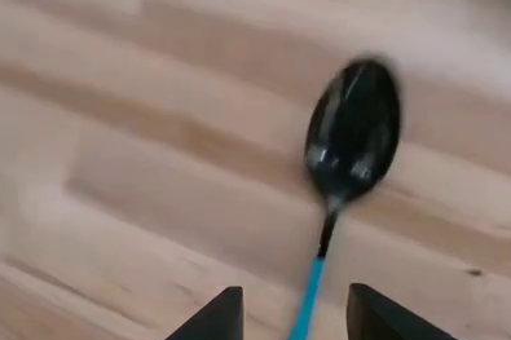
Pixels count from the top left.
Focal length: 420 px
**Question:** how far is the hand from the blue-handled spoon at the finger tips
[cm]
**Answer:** 10.0 centimetres

